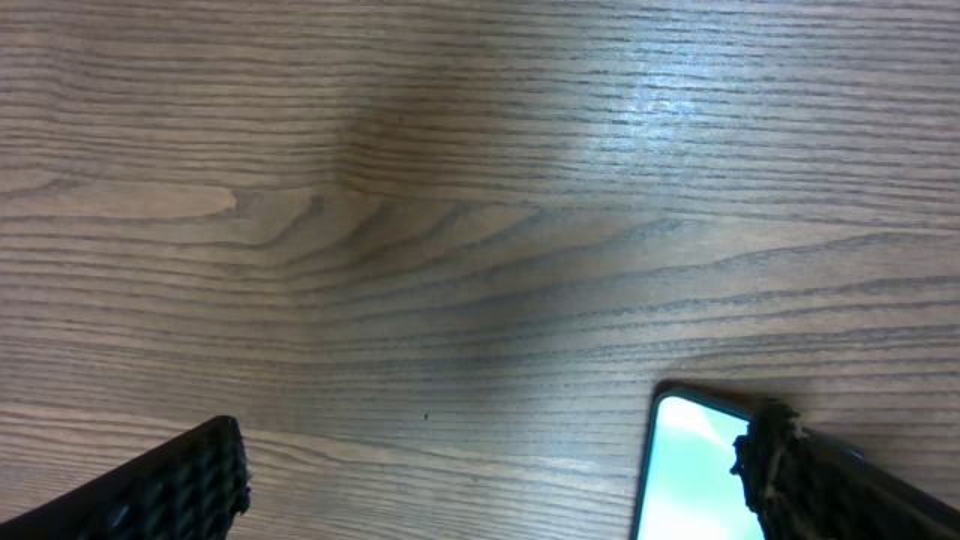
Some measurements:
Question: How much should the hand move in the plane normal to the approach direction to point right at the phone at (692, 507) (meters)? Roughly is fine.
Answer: Right: 0.10 meters and down: 0.13 meters

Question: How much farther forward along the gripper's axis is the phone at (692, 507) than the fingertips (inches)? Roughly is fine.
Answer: 3 inches

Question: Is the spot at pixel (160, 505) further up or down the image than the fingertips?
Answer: Down

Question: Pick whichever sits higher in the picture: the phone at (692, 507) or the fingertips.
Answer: The fingertips

